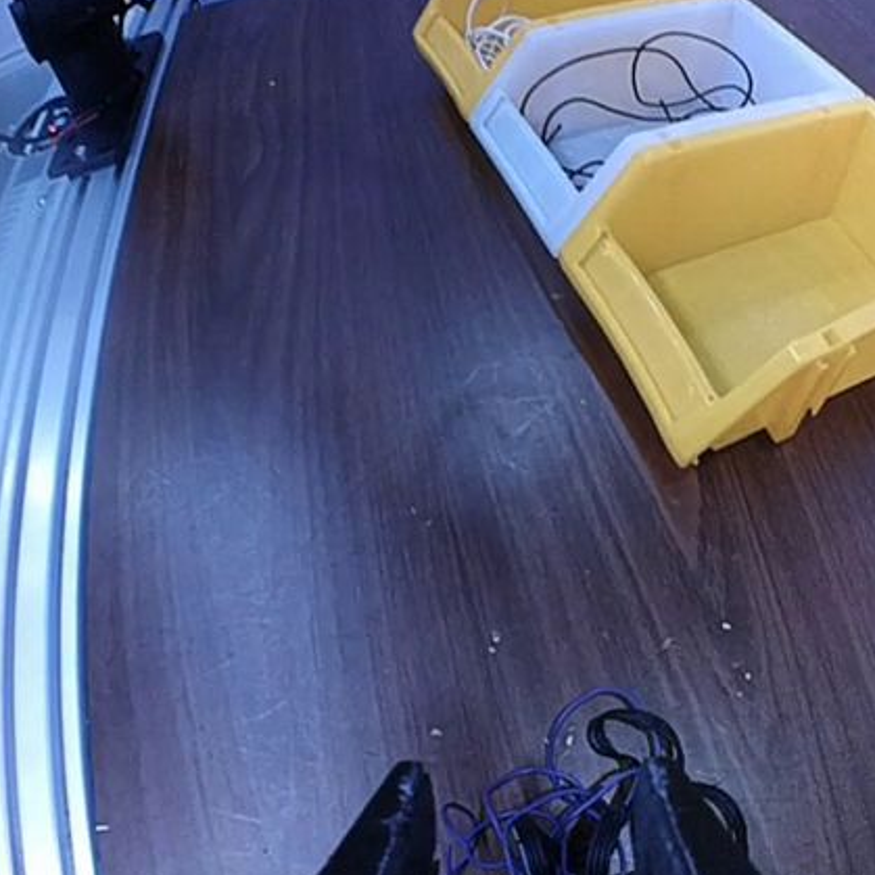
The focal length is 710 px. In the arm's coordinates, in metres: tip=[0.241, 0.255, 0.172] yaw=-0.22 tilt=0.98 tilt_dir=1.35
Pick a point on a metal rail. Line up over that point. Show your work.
Metal rail: pixel (13, 460)
Where the gripper would land: (542, 806)
Offset right in the picture ≈ -0.279 m
Offset up in the picture ≈ 0.147 m
Picture right, in the arm's axes = (cos(yaw), sin(yaw)) = (cos(-0.22), sin(-0.22)) = (0.976, -0.218)
Picture up, in the arm's axes = (-sin(yaw), cos(yaw)) = (0.218, 0.976)
Move = offset right × picture right + offset up × picture up = -0.279 × (0.976, -0.218) + 0.147 × (0.218, 0.976) = (-0.240, 0.204) m
Goal = tip + move = (0.241, 0.255) + (-0.240, 0.204) = (0.001, 0.459) m
Length of the move = √((-0.240)² + 0.204²) = 0.315 m
Lined up to begin with (within 0.02 m)? 0.315 ≥ 0.02, so no
